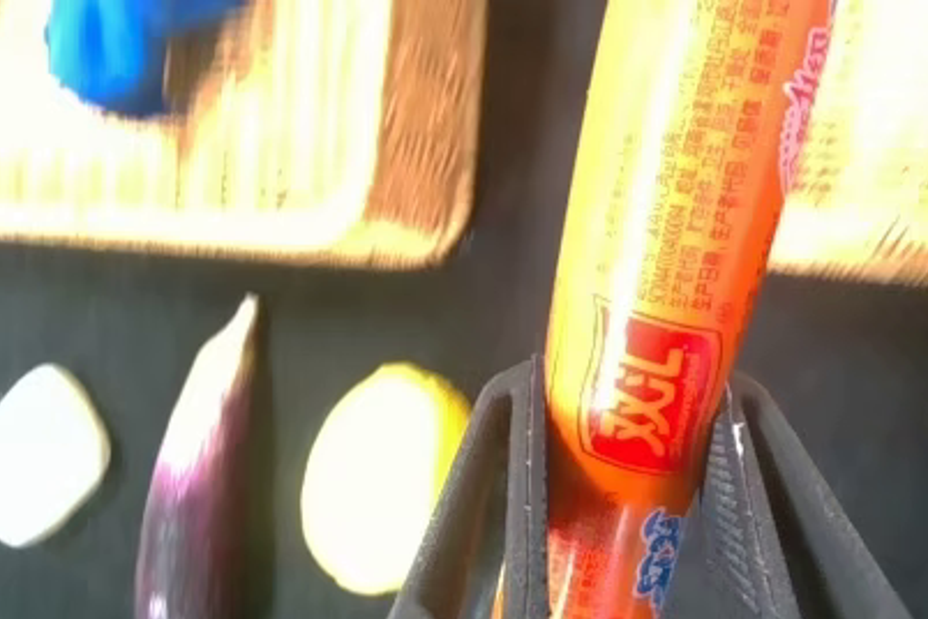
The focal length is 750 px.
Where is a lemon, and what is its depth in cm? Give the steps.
Position in the image: (391, 435)
Opposite edges: (333, 579), (416, 368)
Span in the image = sqrt((416 - 333)^2 + (579 - 368)^2) = 227 px
Physical span: about 8.6 cm
Depth = focal length * physical span / span in the image = 750 * 8.6 / 227 = 28.4 cm
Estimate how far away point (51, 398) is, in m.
0.38
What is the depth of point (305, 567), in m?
0.35
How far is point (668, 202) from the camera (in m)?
0.10
